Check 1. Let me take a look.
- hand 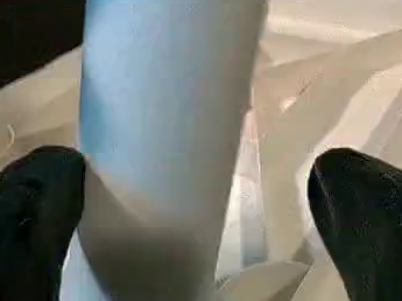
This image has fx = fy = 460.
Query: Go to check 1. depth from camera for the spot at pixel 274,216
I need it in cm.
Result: 25.9 cm.
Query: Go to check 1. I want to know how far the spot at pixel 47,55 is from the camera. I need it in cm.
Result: 49.5 cm.
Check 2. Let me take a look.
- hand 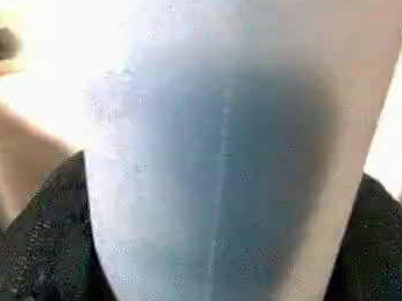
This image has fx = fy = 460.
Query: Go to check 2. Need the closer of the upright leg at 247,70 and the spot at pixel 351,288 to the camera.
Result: The upright leg at 247,70.
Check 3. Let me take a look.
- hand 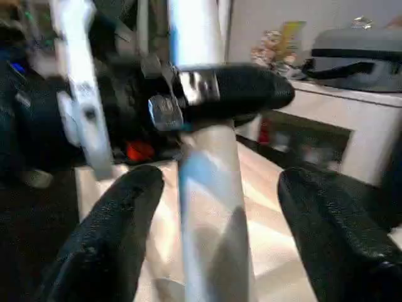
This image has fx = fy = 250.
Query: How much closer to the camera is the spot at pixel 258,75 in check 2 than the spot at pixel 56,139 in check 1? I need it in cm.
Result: 30.6 cm.
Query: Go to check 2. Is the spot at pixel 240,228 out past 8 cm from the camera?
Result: Nope.
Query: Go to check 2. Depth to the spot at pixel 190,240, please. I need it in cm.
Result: 6.1 cm.
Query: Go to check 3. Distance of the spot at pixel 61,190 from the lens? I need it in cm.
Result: 38.2 cm.
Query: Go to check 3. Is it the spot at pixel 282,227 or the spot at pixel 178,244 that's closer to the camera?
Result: The spot at pixel 178,244.
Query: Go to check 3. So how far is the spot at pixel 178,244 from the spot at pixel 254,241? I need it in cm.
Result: 9.3 cm.
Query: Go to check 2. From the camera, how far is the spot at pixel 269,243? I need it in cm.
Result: 6.2 cm.
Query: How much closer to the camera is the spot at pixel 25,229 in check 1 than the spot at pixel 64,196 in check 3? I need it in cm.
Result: 29.9 cm.
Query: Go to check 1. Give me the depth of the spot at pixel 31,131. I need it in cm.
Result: 35.8 cm.
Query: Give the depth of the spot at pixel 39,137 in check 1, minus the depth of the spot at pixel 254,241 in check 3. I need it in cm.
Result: 5.5 cm.
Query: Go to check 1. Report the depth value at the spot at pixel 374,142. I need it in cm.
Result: 30.9 cm.
